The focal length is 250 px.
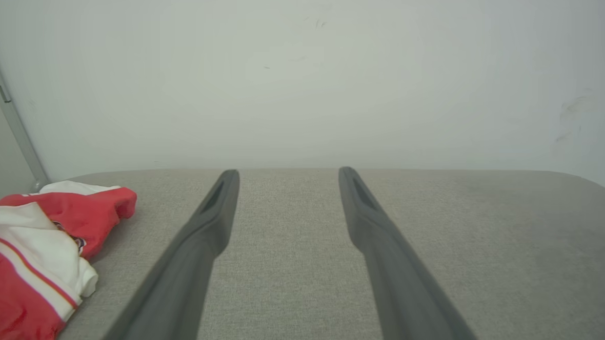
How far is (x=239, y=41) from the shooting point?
49.8 centimetres

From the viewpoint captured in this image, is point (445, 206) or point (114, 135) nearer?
point (445, 206)

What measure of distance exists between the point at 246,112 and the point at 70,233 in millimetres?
387

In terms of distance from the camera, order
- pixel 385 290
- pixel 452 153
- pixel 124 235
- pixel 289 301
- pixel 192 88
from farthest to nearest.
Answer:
1. pixel 452 153
2. pixel 192 88
3. pixel 124 235
4. pixel 289 301
5. pixel 385 290

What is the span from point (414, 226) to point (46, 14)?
73.9cm

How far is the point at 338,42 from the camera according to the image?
20.35 inches

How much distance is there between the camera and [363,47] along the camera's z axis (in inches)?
20.78

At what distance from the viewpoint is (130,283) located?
242 mm

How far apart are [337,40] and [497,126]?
491 millimetres

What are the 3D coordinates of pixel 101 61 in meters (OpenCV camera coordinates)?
(-0.408, -0.220, 0.486)

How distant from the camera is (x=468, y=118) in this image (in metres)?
0.635

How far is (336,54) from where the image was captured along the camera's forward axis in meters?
0.528

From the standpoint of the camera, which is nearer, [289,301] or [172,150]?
[289,301]

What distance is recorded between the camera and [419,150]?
2.175 feet

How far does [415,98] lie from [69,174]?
0.867 meters

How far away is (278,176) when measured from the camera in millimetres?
441

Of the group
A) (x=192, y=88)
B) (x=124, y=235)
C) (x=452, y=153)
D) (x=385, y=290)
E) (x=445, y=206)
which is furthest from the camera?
(x=452, y=153)

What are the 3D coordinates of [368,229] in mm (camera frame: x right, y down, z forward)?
(20, 17, 75)

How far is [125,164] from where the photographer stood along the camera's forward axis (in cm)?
60.3

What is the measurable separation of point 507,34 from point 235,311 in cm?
75.7

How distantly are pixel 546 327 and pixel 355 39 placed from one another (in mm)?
527

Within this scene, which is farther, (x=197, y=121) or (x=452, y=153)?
(x=452, y=153)

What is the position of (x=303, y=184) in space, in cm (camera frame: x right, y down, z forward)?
(0.2, 2.4, 41.6)
